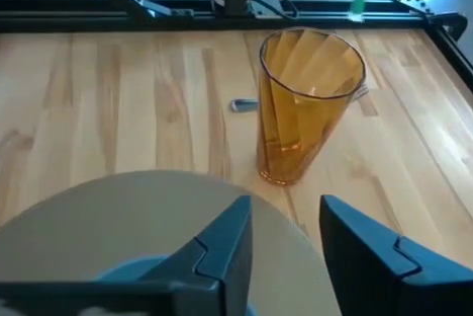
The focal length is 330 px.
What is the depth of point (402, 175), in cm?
41.5
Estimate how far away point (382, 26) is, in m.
0.600
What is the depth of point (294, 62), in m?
0.314
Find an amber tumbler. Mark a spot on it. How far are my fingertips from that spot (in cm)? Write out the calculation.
Where the fingertips would meet: at (294, 213), depth: about 10.9 cm
Amber tumbler: at (311, 67), depth: about 31.8 cm
Ahead = object depth - fingertip depth = 31.8 - 10.9 = 20.9 cm
Right of the fingertips: about 3.7 cm
Down from the fingertips: about -10.5 cm
Total distance = sqrt(ahead^2 + right^2 + down^2) = sqrt(20.9^2 + 3.7^2 + (-10.5)^2) = 23.7 cm
